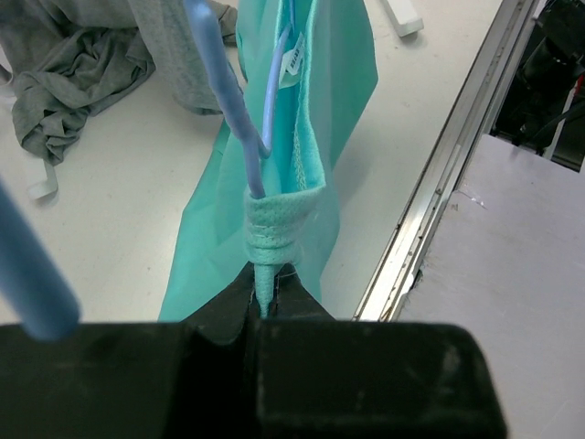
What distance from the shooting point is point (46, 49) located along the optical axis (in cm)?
53.5

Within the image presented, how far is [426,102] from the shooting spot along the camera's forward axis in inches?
18.98

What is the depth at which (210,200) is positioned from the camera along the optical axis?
454 millimetres

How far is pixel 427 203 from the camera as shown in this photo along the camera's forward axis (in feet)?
1.452

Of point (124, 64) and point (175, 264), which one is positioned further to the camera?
point (124, 64)

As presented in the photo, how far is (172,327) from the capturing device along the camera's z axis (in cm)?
3.8

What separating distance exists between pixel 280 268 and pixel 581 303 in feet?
1.440

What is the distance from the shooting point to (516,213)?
426mm

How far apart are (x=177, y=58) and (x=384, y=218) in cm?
29.1

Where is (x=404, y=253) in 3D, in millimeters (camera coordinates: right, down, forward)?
(141, 36, 425)

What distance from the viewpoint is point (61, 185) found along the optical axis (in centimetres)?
48.8

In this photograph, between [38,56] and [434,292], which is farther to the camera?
[38,56]

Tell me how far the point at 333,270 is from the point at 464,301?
5.93 inches

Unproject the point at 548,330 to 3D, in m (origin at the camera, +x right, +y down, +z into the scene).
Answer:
(0.286, 0.117, 0.386)

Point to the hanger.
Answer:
(222, 87)

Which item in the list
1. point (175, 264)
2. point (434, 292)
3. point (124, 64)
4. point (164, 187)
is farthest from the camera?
point (124, 64)

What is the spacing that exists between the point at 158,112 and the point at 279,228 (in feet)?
1.563

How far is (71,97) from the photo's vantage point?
48.7cm
